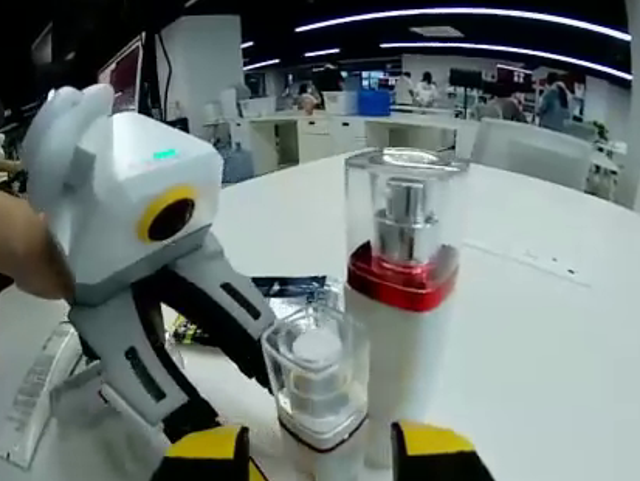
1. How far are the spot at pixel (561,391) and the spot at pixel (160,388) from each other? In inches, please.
10.6
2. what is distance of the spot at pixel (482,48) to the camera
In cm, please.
438.5
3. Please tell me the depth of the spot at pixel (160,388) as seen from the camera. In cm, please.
11.4
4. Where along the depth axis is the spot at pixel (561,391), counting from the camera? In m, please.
0.180
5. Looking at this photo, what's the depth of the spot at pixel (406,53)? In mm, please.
5066
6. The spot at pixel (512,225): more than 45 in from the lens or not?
no
